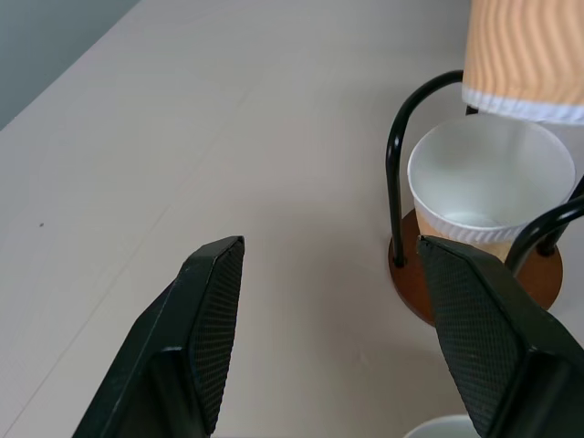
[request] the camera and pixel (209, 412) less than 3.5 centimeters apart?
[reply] Nope.
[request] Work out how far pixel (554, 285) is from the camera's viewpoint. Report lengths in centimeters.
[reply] 21.6 centimeters.
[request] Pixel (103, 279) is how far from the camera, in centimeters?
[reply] 31.5 centimeters.
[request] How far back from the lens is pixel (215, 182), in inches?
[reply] 13.5 inches.
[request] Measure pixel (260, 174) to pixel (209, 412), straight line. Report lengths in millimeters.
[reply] 275 millimeters.
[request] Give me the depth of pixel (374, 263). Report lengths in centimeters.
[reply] 25.9 centimeters.
